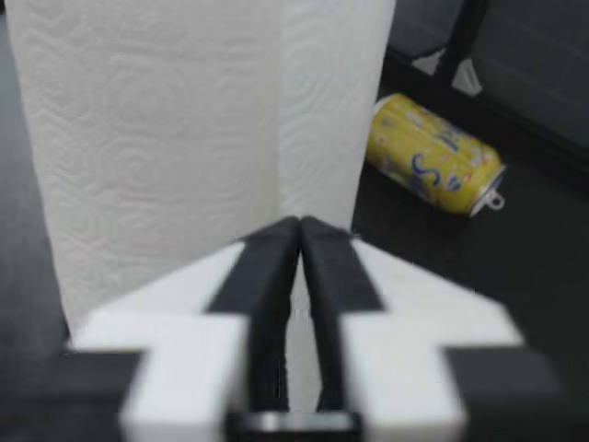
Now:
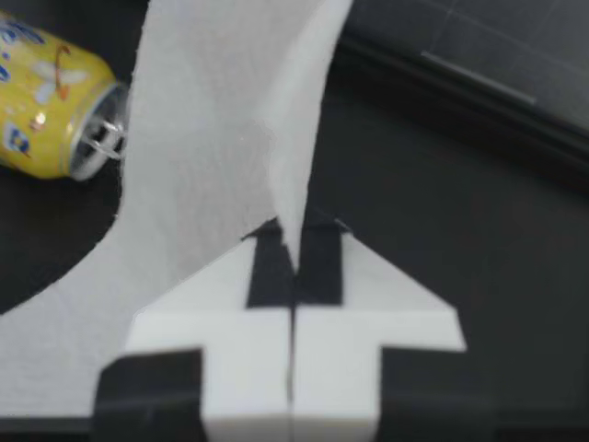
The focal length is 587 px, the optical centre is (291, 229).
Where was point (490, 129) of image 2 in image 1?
out of view
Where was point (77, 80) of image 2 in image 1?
[492, 158]
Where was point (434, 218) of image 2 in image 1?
out of view
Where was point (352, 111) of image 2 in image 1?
out of view
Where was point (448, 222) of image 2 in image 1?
out of view
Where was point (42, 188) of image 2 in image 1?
[446, 218]
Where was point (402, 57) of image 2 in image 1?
out of view
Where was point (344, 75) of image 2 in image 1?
out of view
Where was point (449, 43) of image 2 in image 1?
out of view
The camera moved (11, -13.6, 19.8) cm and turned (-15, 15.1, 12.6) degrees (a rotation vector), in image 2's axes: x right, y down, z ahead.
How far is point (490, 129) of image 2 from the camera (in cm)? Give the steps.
Same point in image 1: out of view, so can't triangulate
Depth by eye ≈ 40.9 cm
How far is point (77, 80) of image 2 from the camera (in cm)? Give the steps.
Same point in image 1: (492, 158)
Lens distortion: small
Corrected for the turn = (492, 158) rotated by (15, -15.1, -12.6) degrees = (301, -26)
Shift in x = 301 - 77 = 224 px
Pixels from centre = 301 - 291 = 10 px
Depth = (focal length * move right - pixels from centre * move ahead) / shift = (587 * 11 - 10 * 19.8) / 224 = (6457 - 198) / 224 = 6259 / 224 = 27.9 cm
